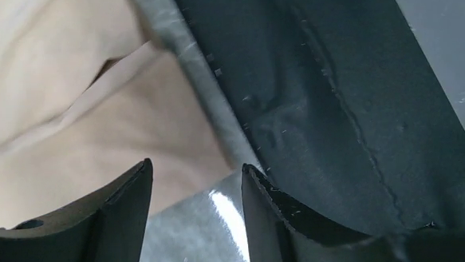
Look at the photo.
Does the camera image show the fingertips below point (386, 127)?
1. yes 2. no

1

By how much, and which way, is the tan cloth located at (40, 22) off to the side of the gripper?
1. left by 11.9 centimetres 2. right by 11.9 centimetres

1

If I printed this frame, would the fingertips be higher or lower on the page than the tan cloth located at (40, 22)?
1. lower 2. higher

1

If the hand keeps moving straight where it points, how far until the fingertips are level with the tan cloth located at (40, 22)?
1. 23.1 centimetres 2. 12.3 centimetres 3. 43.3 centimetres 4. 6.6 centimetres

2

